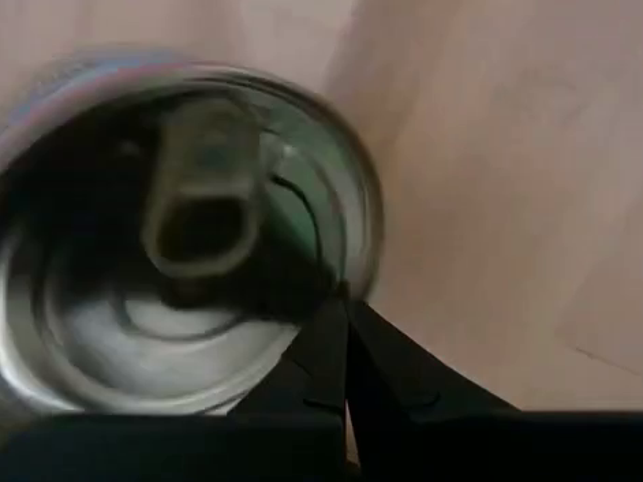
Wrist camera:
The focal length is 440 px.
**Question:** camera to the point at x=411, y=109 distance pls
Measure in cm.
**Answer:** Roughly 13 centimetres from the viewpoint.

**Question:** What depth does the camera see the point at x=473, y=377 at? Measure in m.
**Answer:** Its depth is about 0.15 metres.

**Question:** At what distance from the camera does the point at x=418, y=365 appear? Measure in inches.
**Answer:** Close to 3 inches.

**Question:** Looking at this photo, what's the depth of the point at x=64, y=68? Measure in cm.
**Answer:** 13 centimetres from the camera.

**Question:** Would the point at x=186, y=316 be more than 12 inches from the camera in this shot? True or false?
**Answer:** false

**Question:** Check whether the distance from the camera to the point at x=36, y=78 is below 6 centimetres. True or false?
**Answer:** false

